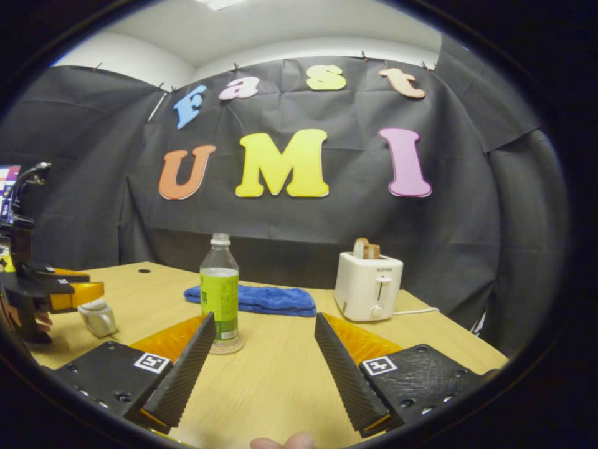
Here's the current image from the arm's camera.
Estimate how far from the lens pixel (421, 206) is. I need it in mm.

596

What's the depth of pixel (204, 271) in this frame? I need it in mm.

267

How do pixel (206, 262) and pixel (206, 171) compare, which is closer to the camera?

pixel (206, 262)

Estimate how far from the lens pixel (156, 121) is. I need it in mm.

1000

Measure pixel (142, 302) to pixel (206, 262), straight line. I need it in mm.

318

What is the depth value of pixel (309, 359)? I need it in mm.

264

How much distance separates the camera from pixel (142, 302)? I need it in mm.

361

